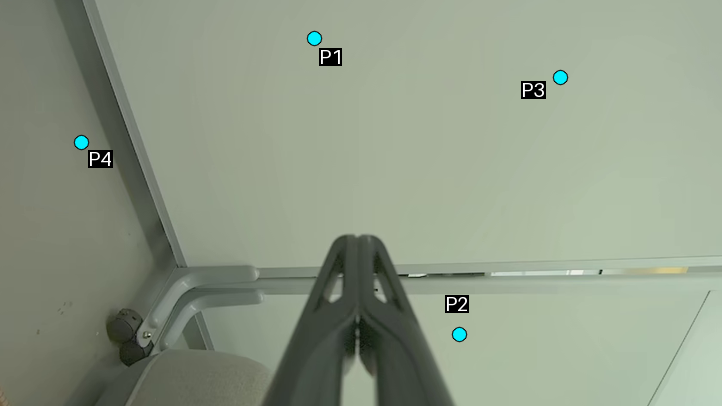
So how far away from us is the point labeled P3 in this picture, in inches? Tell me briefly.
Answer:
It's roughly 26.9 in from the lens.
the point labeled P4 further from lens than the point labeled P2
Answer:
no
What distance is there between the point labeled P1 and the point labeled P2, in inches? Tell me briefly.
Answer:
Around 28.4 in, point to point.
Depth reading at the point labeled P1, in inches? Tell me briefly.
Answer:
Close to 26.1 in.
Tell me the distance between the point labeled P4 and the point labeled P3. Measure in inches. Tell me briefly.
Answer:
Best guess: 31.5 in.
